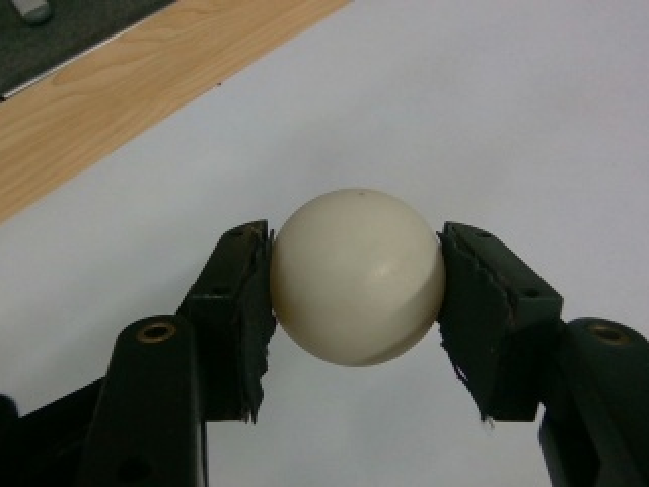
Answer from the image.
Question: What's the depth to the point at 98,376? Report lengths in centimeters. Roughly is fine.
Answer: It's 21 centimeters away.

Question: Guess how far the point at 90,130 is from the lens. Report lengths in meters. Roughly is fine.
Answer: 0.28 meters.

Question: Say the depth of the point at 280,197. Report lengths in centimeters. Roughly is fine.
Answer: About 25 centimeters.

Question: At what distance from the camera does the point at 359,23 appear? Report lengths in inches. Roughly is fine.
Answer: About 11 inches.

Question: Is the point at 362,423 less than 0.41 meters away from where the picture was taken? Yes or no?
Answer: yes

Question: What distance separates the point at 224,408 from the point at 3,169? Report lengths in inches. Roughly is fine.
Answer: 11 inches

